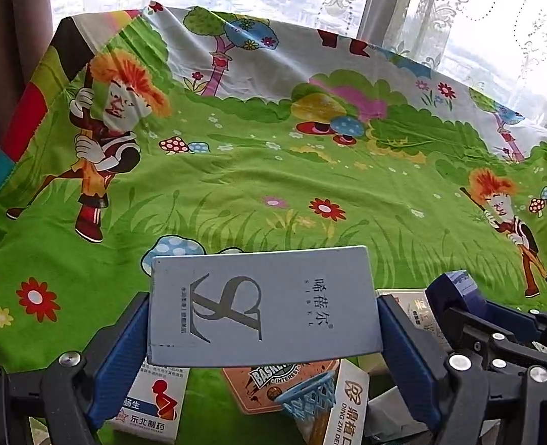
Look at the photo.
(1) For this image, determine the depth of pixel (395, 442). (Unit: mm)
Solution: Maybe 149 millimetres.
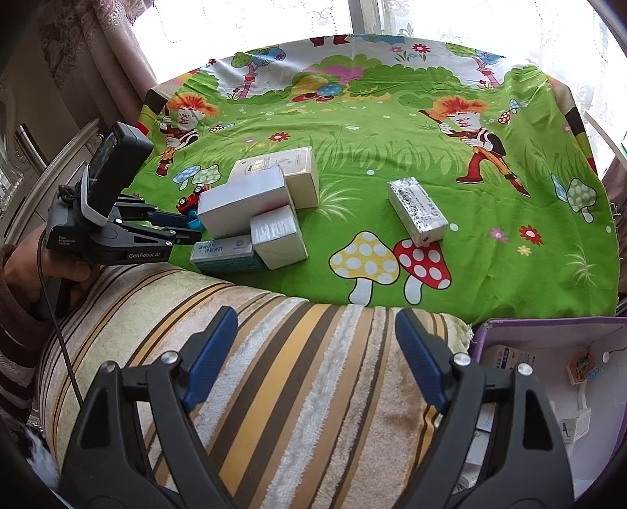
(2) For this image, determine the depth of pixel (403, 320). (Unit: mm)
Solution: Maybe 107 millimetres.
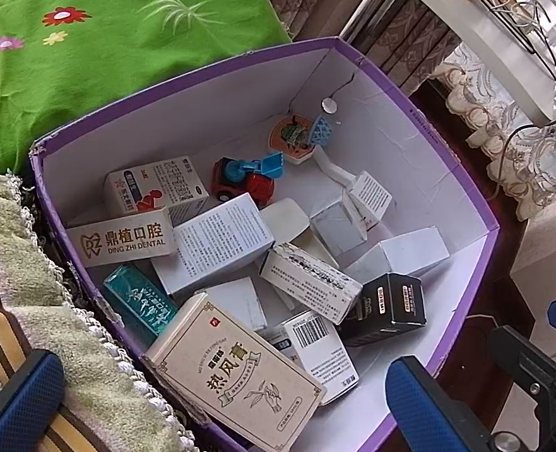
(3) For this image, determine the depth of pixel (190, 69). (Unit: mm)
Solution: Maybe 252 millimetres.
